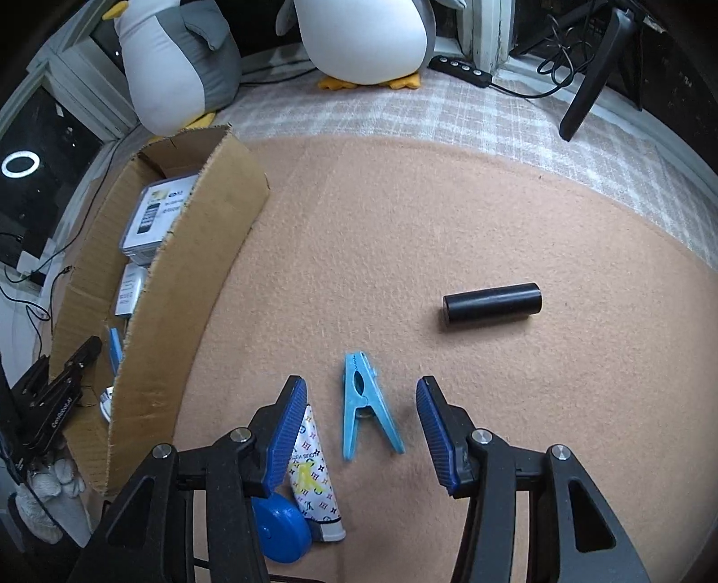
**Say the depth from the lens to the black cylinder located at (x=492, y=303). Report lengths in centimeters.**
Somewhere near 12.5 centimeters.

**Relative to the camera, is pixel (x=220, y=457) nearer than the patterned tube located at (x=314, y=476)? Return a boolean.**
true

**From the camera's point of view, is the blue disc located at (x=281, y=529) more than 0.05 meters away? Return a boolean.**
true

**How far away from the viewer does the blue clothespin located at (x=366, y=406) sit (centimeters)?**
12.9 centimeters, roughly.

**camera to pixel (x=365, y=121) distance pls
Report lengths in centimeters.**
It's about 19.4 centimeters away.

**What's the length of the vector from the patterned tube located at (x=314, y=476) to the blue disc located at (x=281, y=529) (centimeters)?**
Somewhere around 4.0 centimeters.

